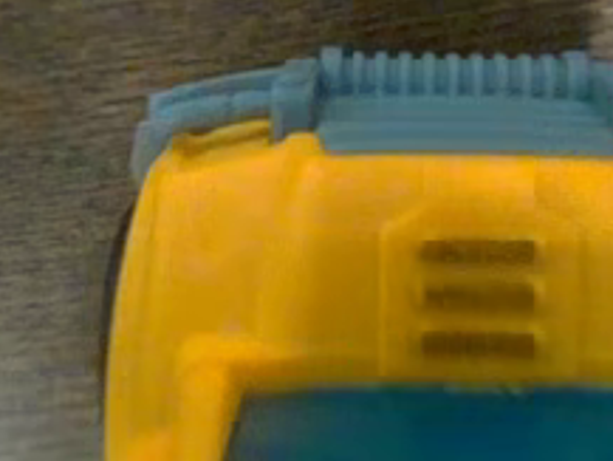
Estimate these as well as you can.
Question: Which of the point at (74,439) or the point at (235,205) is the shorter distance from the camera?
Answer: The point at (235,205) is nearer the lens.

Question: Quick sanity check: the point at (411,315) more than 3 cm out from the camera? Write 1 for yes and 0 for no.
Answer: 1

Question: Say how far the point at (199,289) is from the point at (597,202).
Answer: Around 3.1 cm, point to point.

